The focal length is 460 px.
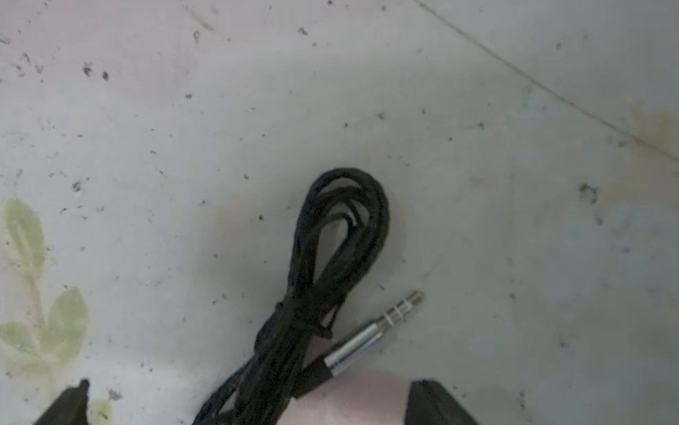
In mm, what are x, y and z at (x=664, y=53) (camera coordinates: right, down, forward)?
(77, -37, 126)

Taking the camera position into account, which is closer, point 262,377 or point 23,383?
point 262,377

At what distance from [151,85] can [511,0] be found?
0.333ft

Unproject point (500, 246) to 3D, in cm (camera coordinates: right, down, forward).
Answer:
(4.0, 0.7, 13.2)

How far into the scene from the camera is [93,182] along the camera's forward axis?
0.133 m

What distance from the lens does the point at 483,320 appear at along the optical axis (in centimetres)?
13.5

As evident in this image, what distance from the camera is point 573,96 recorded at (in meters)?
0.127

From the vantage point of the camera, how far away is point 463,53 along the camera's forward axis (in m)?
0.126

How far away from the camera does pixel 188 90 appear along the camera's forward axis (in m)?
0.129

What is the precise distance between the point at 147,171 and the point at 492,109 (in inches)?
3.86

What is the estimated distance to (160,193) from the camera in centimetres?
13.3

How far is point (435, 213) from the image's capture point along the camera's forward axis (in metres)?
0.132

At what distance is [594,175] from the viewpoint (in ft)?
0.425

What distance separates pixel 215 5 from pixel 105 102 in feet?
0.145

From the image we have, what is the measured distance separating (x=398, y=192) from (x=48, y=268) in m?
0.111

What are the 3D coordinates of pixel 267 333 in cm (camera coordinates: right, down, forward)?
(-2.0, 2.9, 12.4)

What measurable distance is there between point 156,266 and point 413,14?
10.0cm

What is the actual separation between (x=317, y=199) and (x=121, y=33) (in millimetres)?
76

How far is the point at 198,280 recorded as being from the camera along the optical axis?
0.136 meters
